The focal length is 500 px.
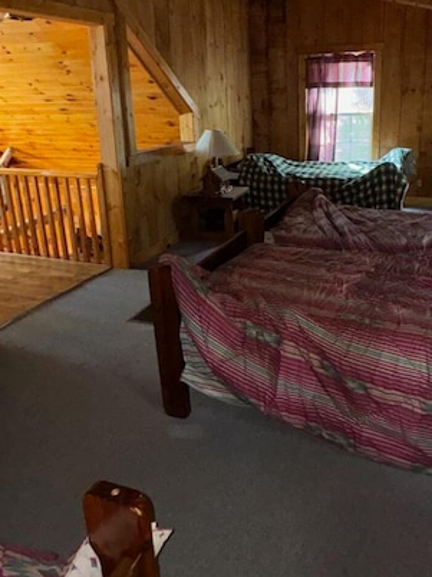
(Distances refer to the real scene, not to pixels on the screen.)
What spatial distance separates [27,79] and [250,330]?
378 centimetres

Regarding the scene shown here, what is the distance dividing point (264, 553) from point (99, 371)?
4.45 feet

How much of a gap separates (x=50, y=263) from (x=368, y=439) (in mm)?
3192

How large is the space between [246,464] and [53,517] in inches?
26.6

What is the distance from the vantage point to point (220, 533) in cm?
176

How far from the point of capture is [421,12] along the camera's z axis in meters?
4.77

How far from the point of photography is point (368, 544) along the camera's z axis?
165cm

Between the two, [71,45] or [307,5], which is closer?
[71,45]

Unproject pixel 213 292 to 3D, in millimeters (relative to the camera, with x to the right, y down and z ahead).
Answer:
(-1, -4, 2077)

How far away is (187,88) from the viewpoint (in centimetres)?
441

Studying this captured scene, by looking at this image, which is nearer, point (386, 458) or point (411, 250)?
point (386, 458)

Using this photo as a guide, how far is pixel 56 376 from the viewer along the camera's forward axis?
272cm

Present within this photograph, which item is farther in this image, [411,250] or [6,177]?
[6,177]

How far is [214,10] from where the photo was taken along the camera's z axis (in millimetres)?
4645

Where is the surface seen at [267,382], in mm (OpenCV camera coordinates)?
(208, 337, 1948)

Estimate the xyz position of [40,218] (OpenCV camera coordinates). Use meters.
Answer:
(-1.46, -0.64, 4.38)

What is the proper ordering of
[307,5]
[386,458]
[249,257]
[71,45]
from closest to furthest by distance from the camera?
[386,458] → [249,257] → [71,45] → [307,5]

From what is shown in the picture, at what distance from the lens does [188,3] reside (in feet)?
13.7

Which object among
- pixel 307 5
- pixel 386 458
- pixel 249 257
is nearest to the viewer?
pixel 386 458

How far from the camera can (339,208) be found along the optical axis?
313 cm

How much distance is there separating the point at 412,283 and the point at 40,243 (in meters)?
3.30

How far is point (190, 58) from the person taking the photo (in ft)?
14.3

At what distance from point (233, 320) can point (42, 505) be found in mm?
903
